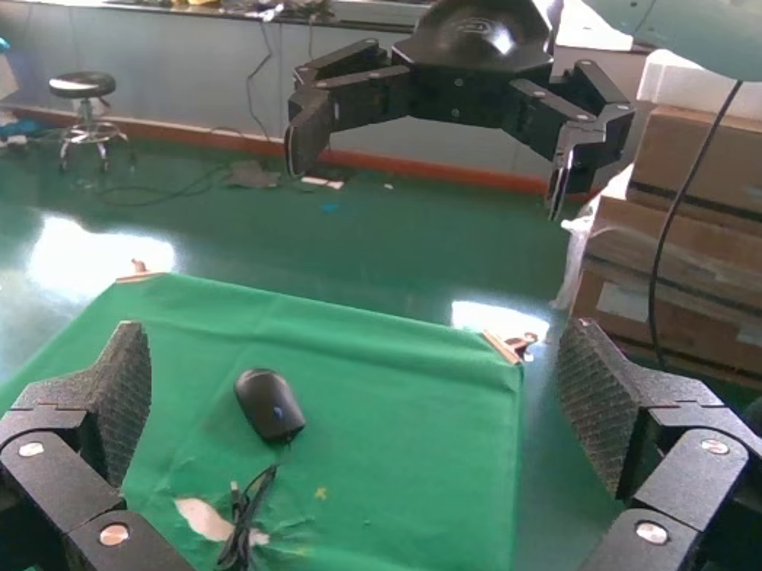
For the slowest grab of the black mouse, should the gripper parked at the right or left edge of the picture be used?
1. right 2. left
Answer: 1. right
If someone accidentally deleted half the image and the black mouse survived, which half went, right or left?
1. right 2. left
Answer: 1. right
